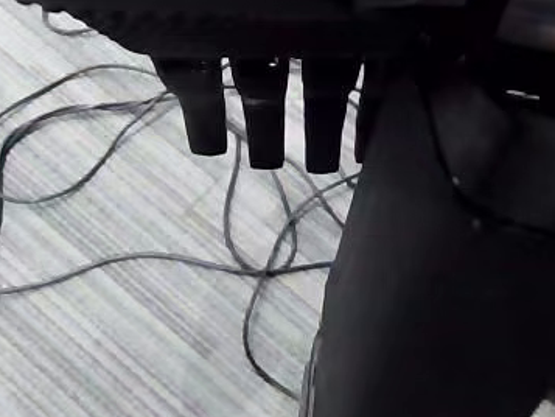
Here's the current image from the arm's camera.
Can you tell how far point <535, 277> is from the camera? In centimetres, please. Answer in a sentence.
The camera is separated from point <535, 277> by 7.6 cm.

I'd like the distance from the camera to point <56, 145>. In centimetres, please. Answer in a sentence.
Point <56, 145> has a depth from the camera of 69.5 cm.

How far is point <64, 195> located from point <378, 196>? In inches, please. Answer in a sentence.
Measured in 3D, the distance from point <64, 195> to point <378, 196> is 25.9 in.

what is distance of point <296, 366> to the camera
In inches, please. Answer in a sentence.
The camera is separated from point <296, 366> by 23.8 in.

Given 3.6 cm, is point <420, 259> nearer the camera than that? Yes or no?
No

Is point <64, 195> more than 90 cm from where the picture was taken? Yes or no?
No

